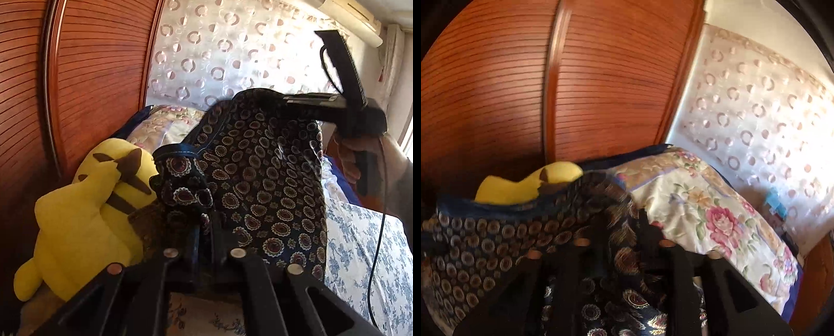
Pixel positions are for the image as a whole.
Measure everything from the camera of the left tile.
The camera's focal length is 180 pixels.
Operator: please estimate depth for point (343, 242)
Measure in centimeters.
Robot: 22.5 cm
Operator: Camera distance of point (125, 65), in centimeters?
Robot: 69.5 cm
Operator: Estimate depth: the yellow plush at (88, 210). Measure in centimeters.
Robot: 23.0 cm
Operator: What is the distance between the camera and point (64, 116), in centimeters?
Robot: 42.9 cm
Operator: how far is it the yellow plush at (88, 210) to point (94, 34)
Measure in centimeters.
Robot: 57.5 cm
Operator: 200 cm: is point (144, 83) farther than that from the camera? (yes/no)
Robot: No
